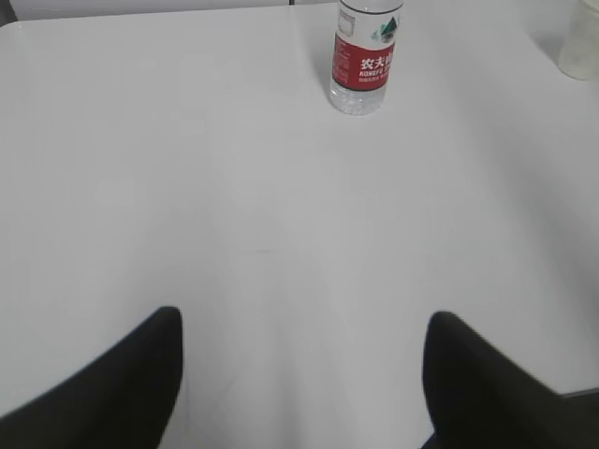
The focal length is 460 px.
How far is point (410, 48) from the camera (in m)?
0.58
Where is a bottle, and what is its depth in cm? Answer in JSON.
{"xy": [367, 22], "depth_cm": 39.5}
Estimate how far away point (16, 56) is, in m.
0.56
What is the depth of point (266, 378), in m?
0.32
